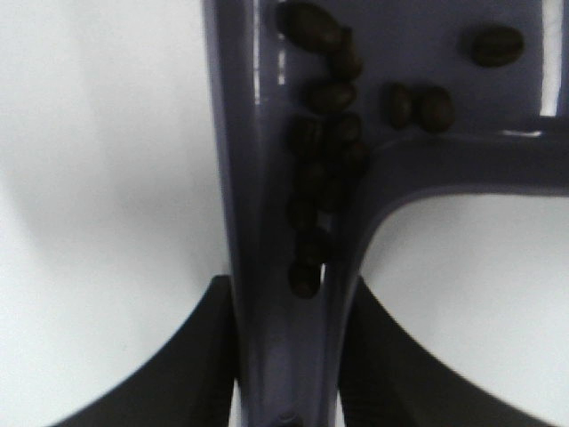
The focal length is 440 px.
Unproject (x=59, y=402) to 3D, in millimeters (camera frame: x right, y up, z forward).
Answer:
(-82, -76, 162)

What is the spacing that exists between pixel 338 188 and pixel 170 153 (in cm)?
4.2

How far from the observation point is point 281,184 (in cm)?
11.2

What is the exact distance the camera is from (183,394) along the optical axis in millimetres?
68

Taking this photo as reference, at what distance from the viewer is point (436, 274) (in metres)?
0.124

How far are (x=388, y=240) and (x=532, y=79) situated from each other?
51 mm

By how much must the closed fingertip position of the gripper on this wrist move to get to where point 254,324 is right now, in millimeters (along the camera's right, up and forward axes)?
(-8, -6, 8)

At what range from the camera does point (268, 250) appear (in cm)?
11.9

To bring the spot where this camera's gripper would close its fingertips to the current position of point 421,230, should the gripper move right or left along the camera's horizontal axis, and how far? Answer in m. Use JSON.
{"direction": "right", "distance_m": 0.037}

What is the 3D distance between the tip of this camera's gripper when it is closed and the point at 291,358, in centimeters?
2.2

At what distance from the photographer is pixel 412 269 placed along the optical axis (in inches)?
4.86

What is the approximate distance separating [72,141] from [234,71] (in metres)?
0.044

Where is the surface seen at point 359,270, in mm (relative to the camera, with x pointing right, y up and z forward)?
(20, -20, 112)

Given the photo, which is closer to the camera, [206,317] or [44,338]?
[206,317]

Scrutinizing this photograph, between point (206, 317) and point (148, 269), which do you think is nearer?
point (206, 317)

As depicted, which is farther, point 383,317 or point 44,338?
point 44,338

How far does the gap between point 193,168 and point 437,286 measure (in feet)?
0.250

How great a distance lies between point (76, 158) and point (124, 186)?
0.013 meters

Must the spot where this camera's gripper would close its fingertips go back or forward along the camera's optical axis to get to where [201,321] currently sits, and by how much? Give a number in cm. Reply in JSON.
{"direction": "back", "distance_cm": 2.8}

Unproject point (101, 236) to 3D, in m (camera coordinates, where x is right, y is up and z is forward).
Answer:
(-0.050, -0.012, 0.122)

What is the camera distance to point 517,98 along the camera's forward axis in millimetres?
104

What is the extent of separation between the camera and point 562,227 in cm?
11.5

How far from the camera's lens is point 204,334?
3.44 inches

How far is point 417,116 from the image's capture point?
10.5cm

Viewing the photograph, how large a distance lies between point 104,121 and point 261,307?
0.065 meters
